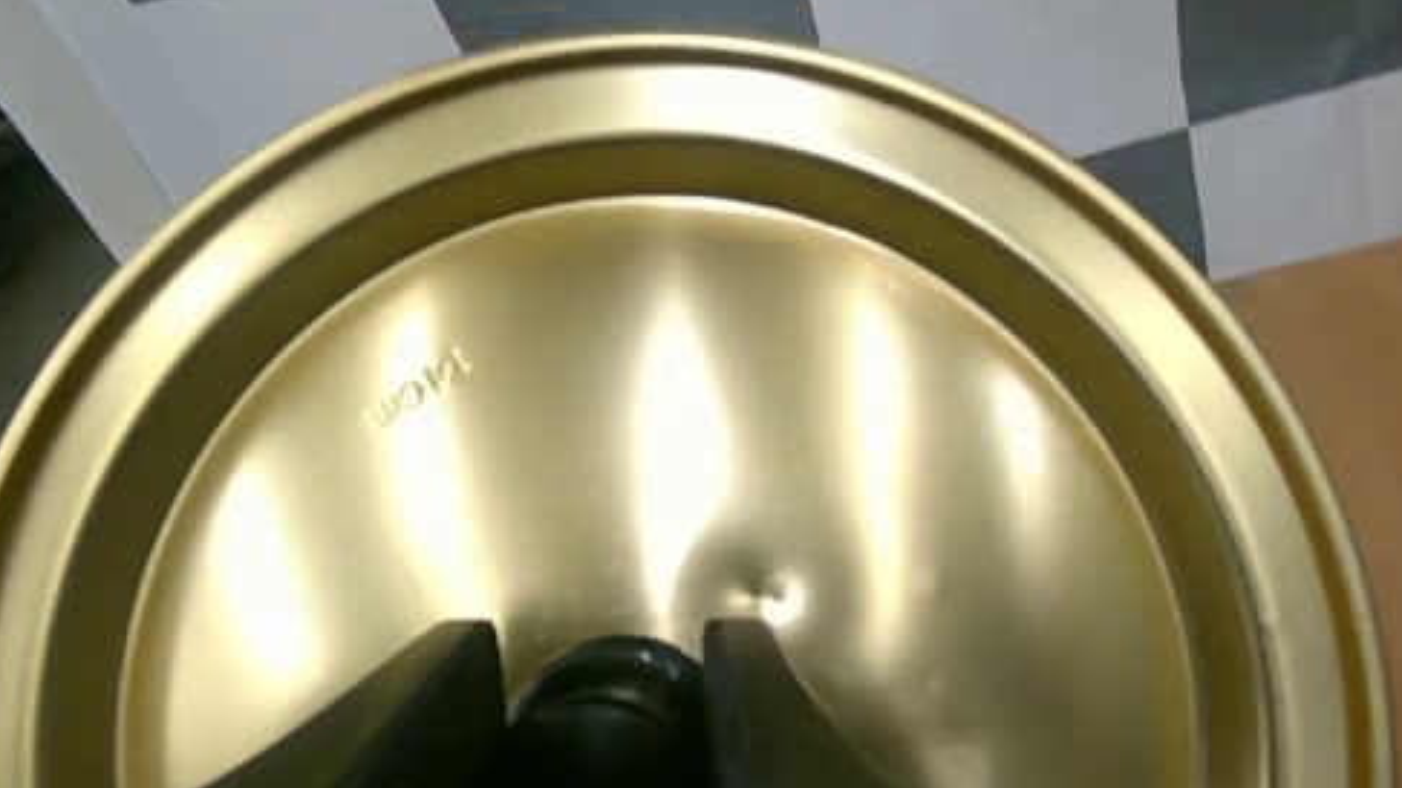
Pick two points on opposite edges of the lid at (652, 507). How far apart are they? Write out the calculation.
Physical size ≈ 17.3 cm
Edge pixels: (12, 425), (1365, 600)
Apparent size = √((1365 − 12)² + (600 − 425)²) = 1364 px
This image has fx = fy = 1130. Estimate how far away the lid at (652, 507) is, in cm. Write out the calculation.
Depth = focal length × physical size / apparent size = 1130 × 17.3 / 1364 = 14.3 cm
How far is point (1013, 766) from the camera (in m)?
0.144
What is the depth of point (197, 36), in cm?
51.2
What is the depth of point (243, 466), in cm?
15.5
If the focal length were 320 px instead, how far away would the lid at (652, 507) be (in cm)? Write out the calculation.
Depth = focal length × physical size / apparent size = 320 × 17.3 / 1364 = 4.1 cm
